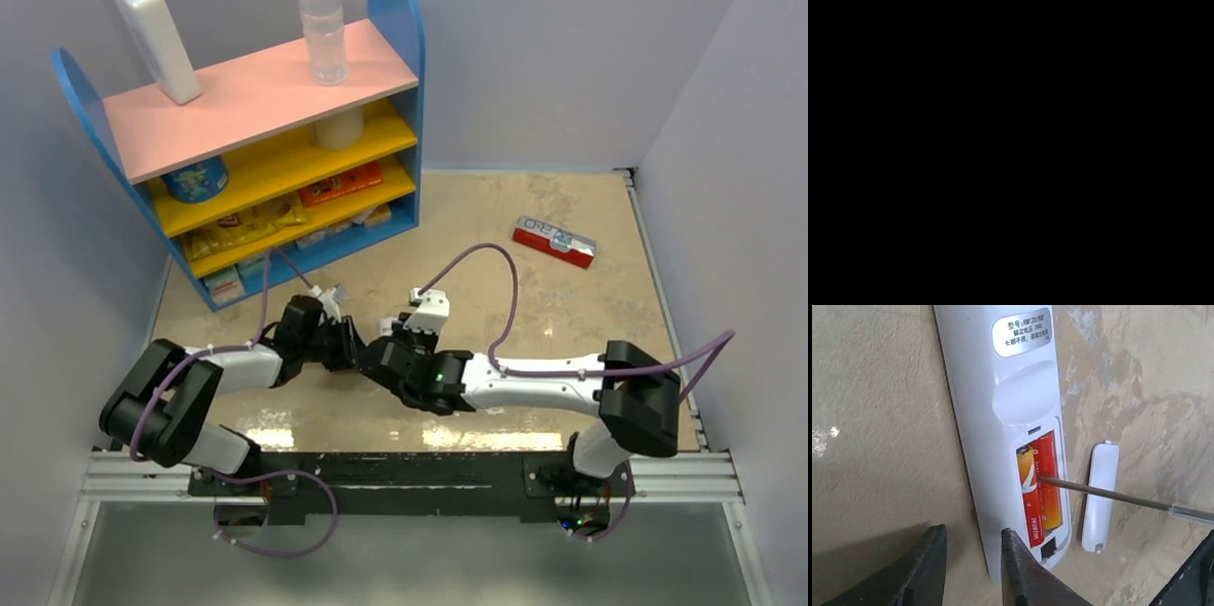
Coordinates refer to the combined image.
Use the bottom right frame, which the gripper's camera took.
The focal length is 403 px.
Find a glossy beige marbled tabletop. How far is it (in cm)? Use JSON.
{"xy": [814, 376], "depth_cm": 10.9}
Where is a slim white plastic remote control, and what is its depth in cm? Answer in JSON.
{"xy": [988, 357], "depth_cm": 12.6}
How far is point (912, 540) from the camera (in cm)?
14.6
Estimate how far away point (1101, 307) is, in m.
0.192
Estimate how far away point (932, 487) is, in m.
0.146
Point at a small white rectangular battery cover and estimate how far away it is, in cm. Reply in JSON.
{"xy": [1101, 522], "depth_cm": 22.7}
